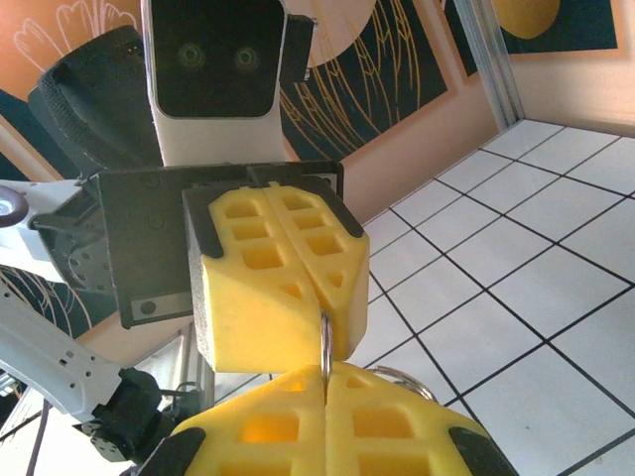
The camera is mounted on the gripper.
* **the spot at [532, 194] observed depth:** 0.555 m
* **nearer item, the spot at [104, 314] vs the spot at [349, 426]:** the spot at [349, 426]
* **the spot at [550, 455] distance from viewpoint:** 0.308 m
